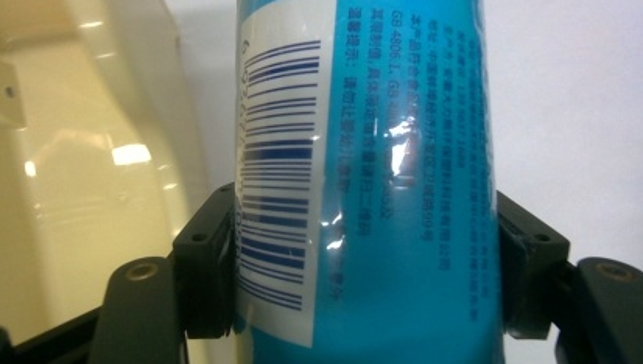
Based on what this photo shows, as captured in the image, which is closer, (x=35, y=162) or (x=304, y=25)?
(x=304, y=25)

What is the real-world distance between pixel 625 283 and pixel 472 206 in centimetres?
3.0

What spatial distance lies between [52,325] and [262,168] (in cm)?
31.4

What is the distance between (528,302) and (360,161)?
48mm

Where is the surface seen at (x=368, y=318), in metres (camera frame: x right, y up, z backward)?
(0.008, -0.025, -0.061)

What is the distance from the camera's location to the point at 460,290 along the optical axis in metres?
0.06

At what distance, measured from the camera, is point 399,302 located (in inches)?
2.41

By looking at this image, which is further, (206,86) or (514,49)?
(514,49)

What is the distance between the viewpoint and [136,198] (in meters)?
0.28

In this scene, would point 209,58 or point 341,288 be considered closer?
point 341,288

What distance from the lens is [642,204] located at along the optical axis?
1.185ft

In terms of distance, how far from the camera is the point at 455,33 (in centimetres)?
6.8

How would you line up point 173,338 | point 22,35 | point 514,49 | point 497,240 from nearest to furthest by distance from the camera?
point 173,338 < point 497,240 < point 22,35 < point 514,49

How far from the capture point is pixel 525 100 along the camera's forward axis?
338 millimetres

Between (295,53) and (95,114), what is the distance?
0.28 m

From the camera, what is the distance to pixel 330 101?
6.4 cm

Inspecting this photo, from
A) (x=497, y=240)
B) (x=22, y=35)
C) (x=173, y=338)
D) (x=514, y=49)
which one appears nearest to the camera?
(x=173, y=338)

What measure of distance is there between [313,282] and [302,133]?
28mm

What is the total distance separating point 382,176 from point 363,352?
32mm

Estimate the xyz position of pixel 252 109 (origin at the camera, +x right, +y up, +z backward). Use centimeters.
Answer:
(-1.5, 1.6, -7.3)

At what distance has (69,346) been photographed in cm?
6.1

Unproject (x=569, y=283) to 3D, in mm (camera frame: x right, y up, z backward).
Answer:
(51, -21, -69)

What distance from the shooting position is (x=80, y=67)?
0.901 ft
